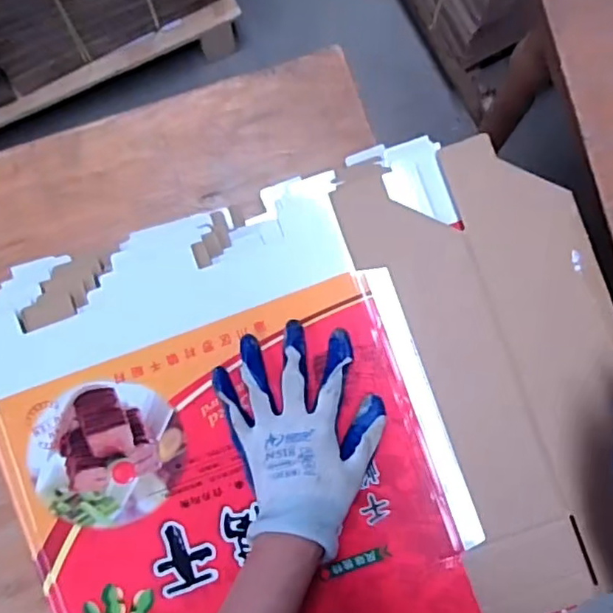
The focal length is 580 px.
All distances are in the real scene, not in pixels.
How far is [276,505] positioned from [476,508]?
0.573 ft

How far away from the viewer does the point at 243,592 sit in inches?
16.28

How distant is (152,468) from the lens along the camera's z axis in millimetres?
510

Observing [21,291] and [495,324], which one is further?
[21,291]

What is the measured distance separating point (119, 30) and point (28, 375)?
107.5 centimetres

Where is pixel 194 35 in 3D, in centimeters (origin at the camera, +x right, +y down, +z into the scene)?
(-24.9, -59.7, 147.4)

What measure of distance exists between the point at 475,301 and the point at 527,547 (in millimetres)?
221

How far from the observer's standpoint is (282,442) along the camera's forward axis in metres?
0.468

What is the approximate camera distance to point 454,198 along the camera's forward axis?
526 mm

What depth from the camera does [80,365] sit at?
1.789 ft

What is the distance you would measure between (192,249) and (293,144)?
0.216 meters

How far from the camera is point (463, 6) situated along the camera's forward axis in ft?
4.374

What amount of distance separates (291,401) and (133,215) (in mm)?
330

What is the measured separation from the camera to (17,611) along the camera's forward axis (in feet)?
1.919

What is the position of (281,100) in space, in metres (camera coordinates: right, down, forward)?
(-0.025, -0.221, 0.703)

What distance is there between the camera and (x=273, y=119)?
2.295ft

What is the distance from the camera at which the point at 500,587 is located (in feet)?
1.517

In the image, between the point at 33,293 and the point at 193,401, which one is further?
the point at 33,293

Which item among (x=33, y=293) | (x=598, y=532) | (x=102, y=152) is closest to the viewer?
(x=598, y=532)

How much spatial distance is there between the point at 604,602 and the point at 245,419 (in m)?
1.305

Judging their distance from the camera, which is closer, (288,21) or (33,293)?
(33,293)

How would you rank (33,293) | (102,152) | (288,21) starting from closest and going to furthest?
1. (33,293)
2. (102,152)
3. (288,21)

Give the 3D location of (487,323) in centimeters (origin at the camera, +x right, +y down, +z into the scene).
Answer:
(15.9, 1.8, 50.2)
